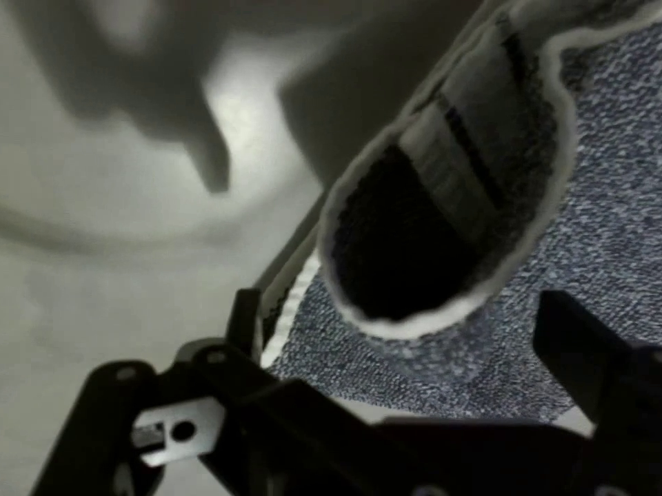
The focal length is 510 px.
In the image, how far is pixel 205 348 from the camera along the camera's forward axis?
0.115m

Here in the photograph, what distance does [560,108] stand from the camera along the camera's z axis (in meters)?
0.141

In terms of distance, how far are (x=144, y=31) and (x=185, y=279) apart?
0.320ft

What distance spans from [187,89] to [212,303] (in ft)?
0.313

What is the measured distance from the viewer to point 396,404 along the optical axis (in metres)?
0.253

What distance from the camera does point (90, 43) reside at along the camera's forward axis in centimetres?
14.3

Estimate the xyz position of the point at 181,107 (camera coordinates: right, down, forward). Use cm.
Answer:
(-4.8, -4.5, 16.0)

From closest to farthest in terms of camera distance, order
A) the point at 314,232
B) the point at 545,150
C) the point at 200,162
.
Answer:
the point at 545,150
the point at 200,162
the point at 314,232

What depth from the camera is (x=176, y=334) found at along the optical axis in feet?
0.736

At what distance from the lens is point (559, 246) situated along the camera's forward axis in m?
0.200

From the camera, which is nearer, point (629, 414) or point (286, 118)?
point (629, 414)

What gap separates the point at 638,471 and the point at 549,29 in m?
0.116

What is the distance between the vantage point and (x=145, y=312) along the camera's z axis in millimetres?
212

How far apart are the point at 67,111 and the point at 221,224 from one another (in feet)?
0.213

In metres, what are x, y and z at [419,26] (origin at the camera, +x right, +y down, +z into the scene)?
(0.028, -0.070, 0.162)

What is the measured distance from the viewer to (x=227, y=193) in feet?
0.606

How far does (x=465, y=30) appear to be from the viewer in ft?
0.536

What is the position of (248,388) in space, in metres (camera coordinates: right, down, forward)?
(-0.017, 0.028, 0.101)

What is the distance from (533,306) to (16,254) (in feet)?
0.676

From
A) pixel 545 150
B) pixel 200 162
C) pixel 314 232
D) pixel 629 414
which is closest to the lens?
pixel 629 414

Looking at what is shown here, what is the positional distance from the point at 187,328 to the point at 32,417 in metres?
0.092

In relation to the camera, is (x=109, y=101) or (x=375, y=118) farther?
(x=375, y=118)
